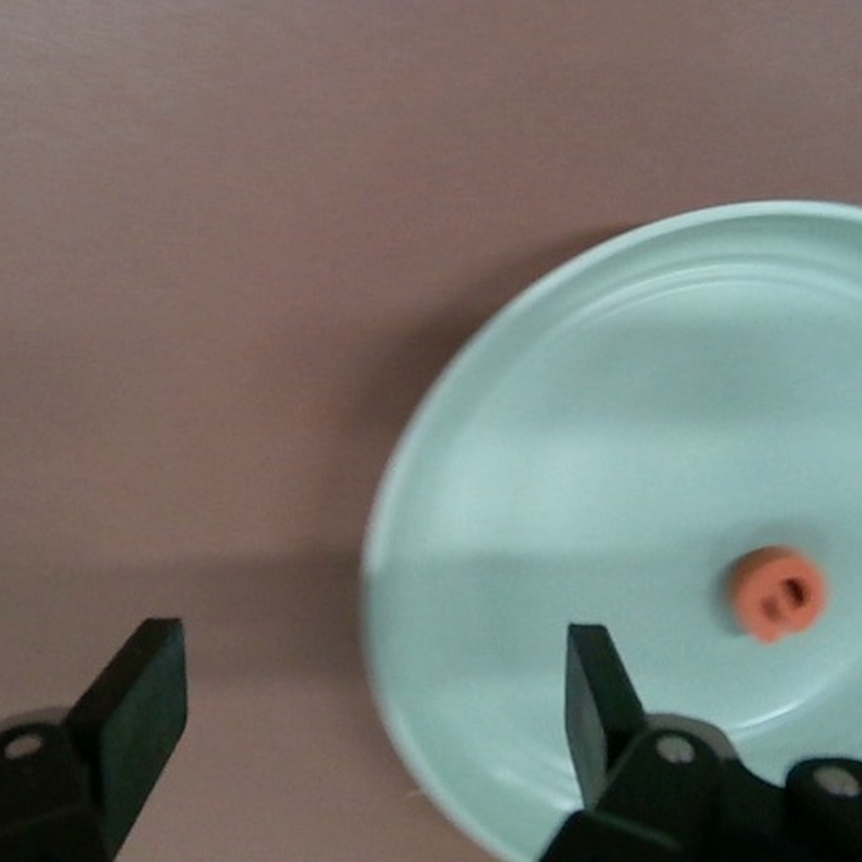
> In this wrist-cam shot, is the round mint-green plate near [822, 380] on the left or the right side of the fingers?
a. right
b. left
a
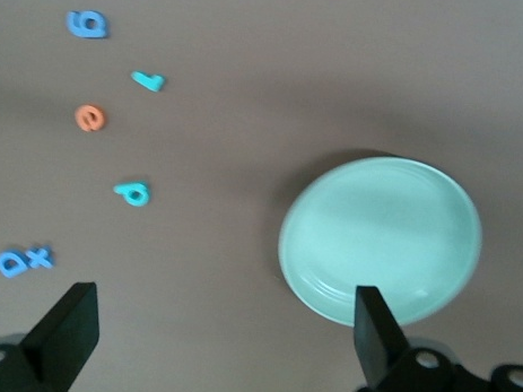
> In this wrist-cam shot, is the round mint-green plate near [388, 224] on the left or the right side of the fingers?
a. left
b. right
b
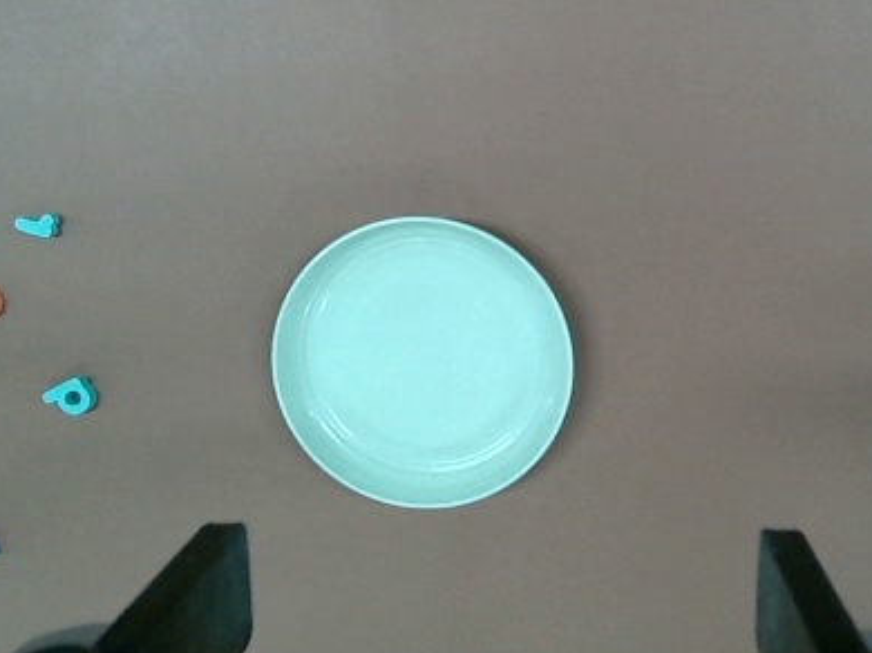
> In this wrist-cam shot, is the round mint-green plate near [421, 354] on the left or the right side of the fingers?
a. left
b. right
a
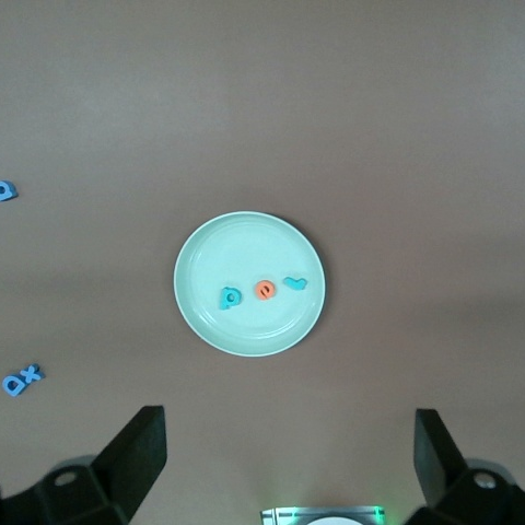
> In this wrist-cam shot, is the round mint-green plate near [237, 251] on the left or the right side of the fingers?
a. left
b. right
a
